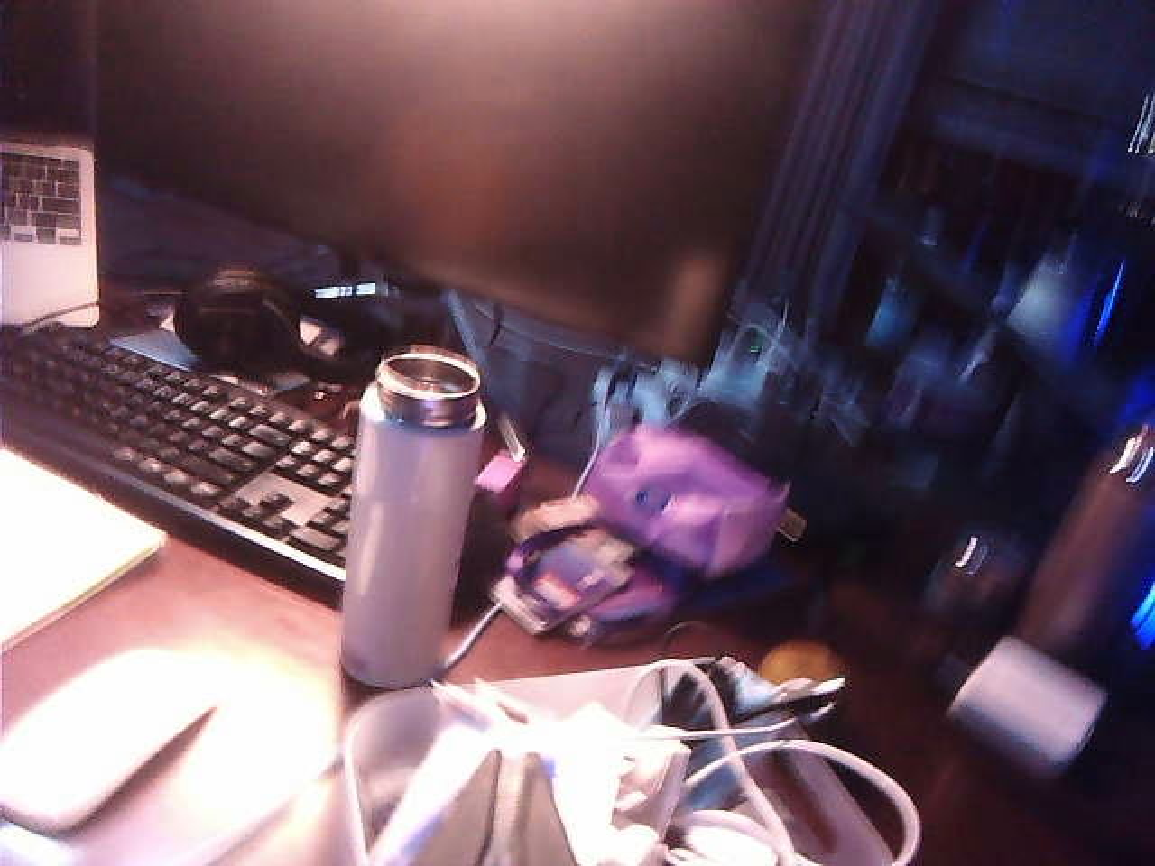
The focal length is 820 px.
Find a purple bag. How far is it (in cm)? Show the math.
Pixel: (672, 491)
Opposite edges: (598, 458), (770, 537)
Size in pixels = √((770 - 598)² + (537 - 458)²) = 189 px
True size ≈ 15.0 cm
Distance from the camera = focal length × true size / size in pixels = 820 × 15.0 / 189 = 65.1 cm
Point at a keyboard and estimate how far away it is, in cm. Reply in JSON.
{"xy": [219, 459], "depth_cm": 63.0}
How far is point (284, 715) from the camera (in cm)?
46.6
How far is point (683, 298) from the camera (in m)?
0.696
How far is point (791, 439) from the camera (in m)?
0.980
